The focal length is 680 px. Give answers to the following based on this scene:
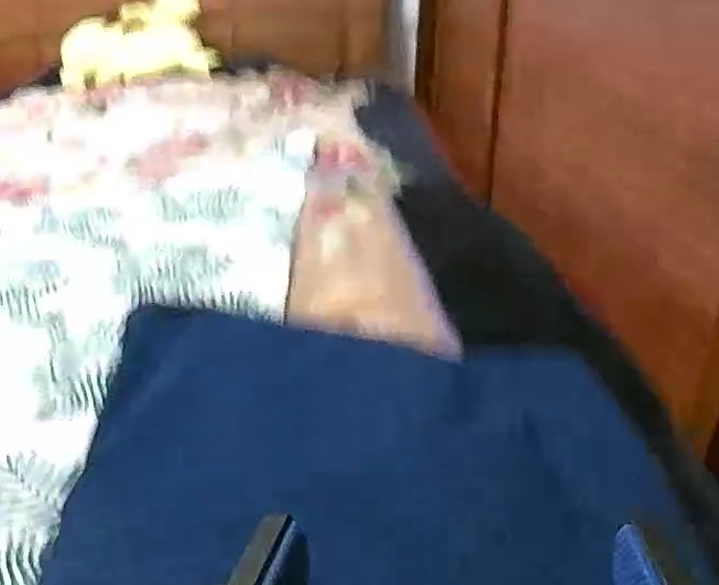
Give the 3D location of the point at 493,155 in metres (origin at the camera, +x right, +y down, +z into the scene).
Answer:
(0.218, -0.229, 1.105)

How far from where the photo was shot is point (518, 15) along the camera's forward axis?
0.95 metres

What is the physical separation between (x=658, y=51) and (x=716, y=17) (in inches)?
3.86

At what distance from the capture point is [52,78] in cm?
172.0

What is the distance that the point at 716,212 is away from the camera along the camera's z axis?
51.0cm

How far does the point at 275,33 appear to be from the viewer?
1894 mm

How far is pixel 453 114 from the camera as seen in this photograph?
1.38 metres

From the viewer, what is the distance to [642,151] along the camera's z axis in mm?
626

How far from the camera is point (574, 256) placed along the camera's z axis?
0.80 meters

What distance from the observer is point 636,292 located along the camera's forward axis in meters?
0.66

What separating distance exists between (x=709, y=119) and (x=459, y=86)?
0.84 metres

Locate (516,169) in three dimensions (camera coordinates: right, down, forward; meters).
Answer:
(0.231, -0.188, 0.995)

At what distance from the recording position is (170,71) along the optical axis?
1747mm

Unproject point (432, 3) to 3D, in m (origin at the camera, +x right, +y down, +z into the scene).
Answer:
(0.156, -0.705, 1.553)
